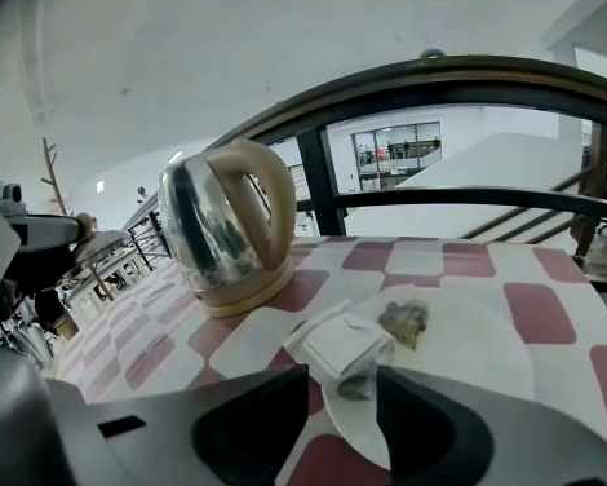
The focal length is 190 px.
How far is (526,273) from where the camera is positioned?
5.29 inches

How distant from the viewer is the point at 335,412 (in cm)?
9.6

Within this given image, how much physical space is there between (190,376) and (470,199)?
0.49m

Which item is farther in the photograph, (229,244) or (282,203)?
(229,244)

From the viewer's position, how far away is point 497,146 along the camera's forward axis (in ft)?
3.42

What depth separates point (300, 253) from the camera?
35.3cm

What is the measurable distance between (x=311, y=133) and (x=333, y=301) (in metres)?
0.36

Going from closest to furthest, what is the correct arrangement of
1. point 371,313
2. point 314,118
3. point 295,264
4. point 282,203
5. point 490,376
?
point 490,376 < point 371,313 < point 282,203 < point 295,264 < point 314,118

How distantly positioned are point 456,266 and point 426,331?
0.12 meters

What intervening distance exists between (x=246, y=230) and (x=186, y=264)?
3.60 inches

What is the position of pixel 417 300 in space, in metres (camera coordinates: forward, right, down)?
(0.154, 0.105, 0.052)

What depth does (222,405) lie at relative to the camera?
50 mm

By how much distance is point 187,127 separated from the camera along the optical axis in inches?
152.04

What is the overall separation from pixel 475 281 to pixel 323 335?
178 millimetres

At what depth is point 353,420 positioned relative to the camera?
3.44 inches

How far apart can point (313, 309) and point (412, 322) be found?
10.7cm

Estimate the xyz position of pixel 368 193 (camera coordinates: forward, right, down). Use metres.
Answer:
(0.397, 0.134, -0.109)

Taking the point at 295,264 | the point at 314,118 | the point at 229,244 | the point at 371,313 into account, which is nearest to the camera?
the point at 371,313

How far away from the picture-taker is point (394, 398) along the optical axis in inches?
2.41

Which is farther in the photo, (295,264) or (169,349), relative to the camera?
(295,264)

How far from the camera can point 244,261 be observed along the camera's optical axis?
0.23 metres

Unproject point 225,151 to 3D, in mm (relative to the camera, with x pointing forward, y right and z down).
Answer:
(204, -85, -98)

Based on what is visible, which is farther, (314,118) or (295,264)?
(314,118)
